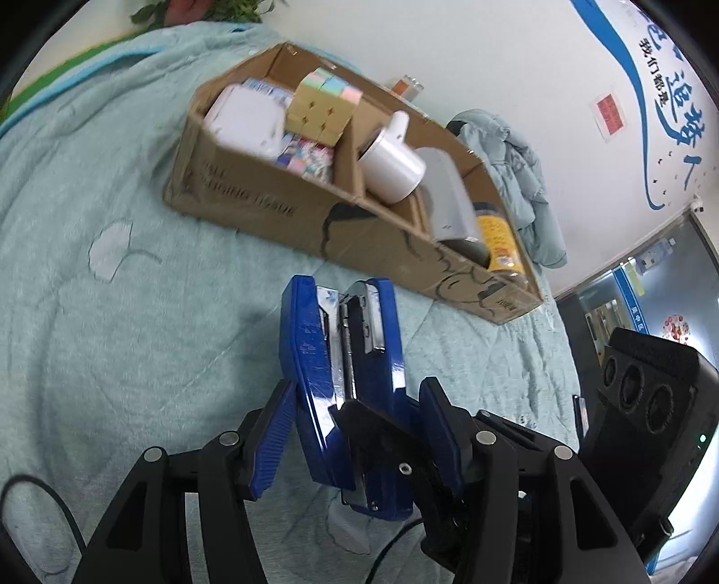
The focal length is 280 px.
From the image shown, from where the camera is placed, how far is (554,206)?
1.344m

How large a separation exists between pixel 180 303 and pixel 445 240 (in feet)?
0.765

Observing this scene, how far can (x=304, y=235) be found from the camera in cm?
22.9

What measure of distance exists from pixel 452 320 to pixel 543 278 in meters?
0.612

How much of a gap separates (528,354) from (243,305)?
44.0 centimetres

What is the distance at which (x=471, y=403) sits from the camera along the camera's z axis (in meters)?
0.287

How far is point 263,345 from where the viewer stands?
0.636 ft

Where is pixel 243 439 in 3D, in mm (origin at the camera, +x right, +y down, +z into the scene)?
(-37, 41, 75)

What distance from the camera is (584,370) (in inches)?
79.00

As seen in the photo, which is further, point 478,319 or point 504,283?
point 478,319

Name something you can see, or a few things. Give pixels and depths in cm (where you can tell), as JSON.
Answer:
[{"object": "green quilt", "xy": [112, 336]}, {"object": "cardboard box", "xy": [288, 211], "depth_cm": 20.1}, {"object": "yellow jar", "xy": [499, 243], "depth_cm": 30.6}, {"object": "blue stapler", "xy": [345, 381]}, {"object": "puzzle cube", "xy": [321, 105], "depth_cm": 22.1}, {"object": "white cup", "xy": [390, 168], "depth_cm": 23.9}]

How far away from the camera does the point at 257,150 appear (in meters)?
0.169

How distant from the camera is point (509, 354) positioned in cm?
37.6

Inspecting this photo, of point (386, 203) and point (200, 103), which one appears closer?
point (200, 103)

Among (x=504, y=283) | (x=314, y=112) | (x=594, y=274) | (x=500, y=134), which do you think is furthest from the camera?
(x=594, y=274)

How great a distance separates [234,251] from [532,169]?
83.6 centimetres

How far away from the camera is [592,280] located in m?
2.067

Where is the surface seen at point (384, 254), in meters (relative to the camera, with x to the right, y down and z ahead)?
(0.022, -0.052, 0.253)
